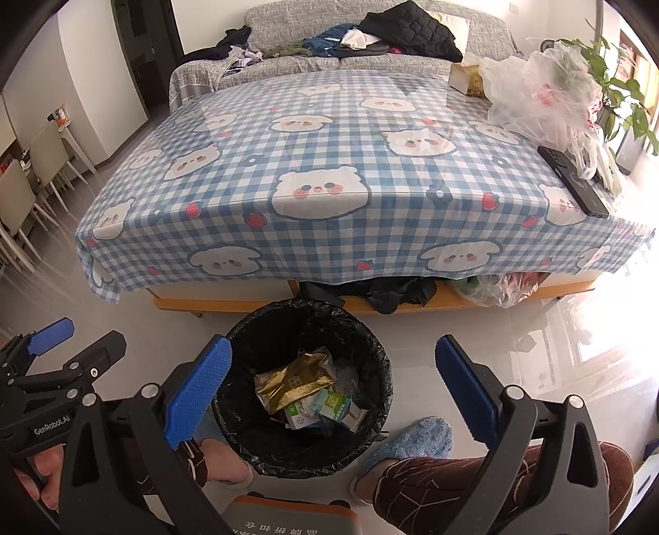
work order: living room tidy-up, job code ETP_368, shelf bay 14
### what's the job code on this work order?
the job code is ETP_368.

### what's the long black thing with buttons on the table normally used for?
controlling a tv or other device

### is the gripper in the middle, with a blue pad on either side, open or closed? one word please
open

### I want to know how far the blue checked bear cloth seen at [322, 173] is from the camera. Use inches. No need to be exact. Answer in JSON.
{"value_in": 11}

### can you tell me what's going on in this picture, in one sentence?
a gripper with blue pads is held over a black-lined bin with some trash in it, in front of a table with a blue checked cloth and a sofa piled with clothes.

